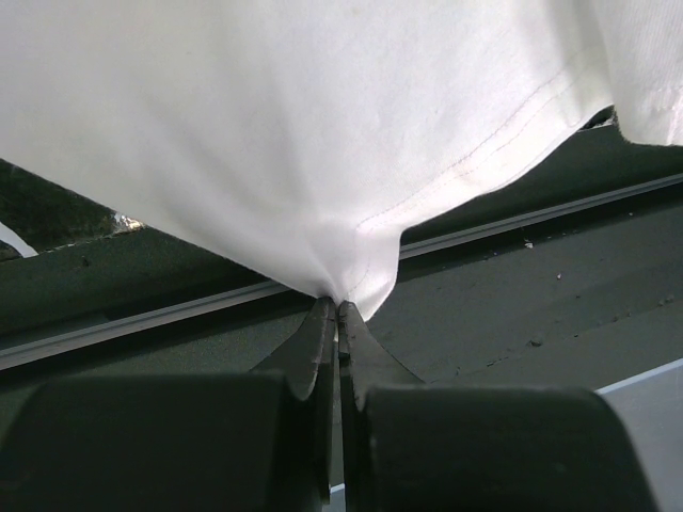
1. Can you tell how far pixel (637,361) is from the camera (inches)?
about 9.4 in
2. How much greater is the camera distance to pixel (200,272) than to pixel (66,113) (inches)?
about 1.3 in
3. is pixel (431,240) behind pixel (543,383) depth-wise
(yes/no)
no
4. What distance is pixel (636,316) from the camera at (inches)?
about 8.4 in
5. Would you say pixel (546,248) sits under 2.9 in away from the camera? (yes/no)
no
